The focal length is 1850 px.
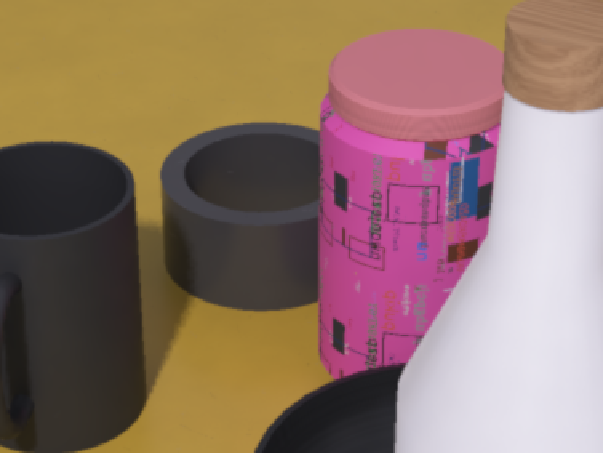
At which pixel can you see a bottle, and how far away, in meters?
(536, 392), 0.482 meters

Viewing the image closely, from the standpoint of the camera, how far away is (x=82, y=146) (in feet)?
2.61

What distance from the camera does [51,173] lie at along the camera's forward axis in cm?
80.4

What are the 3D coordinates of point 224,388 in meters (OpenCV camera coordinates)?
(-0.034, 0.073, 0.830)

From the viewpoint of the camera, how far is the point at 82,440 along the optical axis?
0.79 metres

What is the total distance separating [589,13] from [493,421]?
0.11 metres

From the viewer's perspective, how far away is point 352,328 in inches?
31.59

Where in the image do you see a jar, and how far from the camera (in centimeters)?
(402, 188), 75.4 centimeters

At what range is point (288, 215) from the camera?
2.836ft

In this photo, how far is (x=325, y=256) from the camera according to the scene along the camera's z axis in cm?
80.3

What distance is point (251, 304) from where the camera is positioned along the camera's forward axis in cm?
88.1

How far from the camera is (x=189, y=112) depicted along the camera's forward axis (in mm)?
1050

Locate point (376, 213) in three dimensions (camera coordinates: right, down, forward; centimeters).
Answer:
(3.1, -0.5, 76.5)

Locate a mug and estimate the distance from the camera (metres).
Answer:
(47, 295), 0.746 metres
